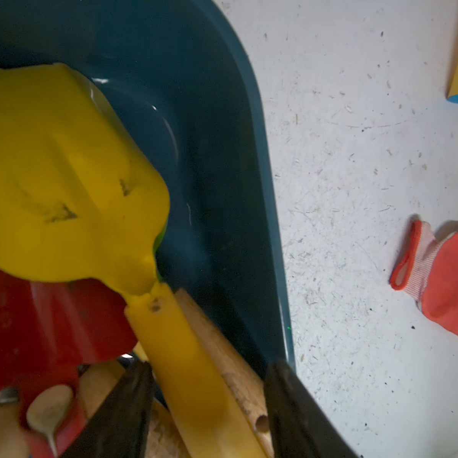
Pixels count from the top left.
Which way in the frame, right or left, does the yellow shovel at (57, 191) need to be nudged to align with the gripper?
Right.
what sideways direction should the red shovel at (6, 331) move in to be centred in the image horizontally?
Right.
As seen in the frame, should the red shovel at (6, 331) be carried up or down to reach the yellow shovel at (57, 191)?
Up.
